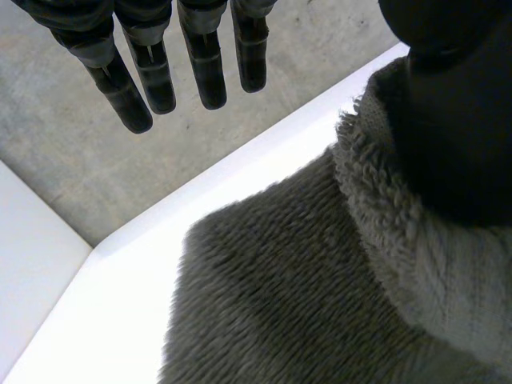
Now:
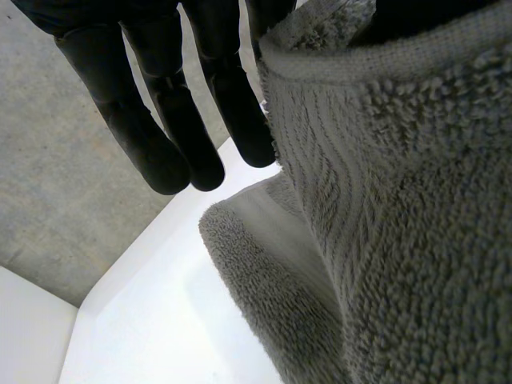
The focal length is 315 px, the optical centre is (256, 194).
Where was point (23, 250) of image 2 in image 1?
[63, 195]
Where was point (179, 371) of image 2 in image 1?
[104, 337]
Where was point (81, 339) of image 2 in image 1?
[81, 277]
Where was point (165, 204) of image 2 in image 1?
[175, 188]
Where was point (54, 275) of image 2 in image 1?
[81, 219]
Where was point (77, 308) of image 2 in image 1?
[92, 248]
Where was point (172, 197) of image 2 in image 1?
[183, 184]
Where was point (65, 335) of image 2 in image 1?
[75, 268]
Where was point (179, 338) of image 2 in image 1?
[117, 313]
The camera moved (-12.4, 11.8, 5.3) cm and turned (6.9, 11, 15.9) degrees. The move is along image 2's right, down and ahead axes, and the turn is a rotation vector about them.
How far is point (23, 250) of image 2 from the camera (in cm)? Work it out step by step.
Same point in image 1: (63, 195)
Lens distortion: small
Without the rotation = (63, 195) rotated by (-6.9, -11, -15.9) degrees = (-22, 308)
Disparity in y = 308 - 250 = 58 px
Pixels from centre = 308 - 194 = 114 px
Depth = (focal length · move down - pixels from centre · move ahead) / disparity = (315 · 11.8 - 114 · 5.3) / 58 = (3717 - 604.2) / 58 = 3112.8 / 58 = 53.7 cm
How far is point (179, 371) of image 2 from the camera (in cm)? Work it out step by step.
Same point in image 1: (104, 337)
Lens distortion: small
Without the rotation = (104, 337) rotated by (-6.9, -11, -15.9) degrees = (68, 459)
Disparity in x = 68 - 179 = -111 px
Pixels from centre = 68 - 256 = -188 px
Depth = (focal length · move right - pixels from centre · move ahead) / disparity = (315 · (-12.4) - (-188) · 5.3) / (-111) = (-3906 - (-996.4)) / (-111) = -2909.6 / (-111) = 26.2 cm
